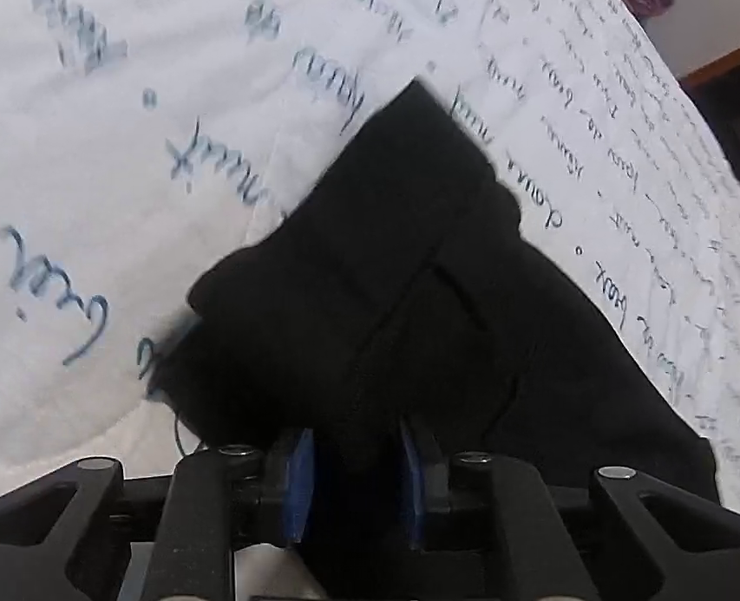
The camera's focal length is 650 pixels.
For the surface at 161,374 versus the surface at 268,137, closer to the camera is the surface at 161,374.
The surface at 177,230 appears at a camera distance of 182 mm.
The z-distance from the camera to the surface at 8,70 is 155 mm.
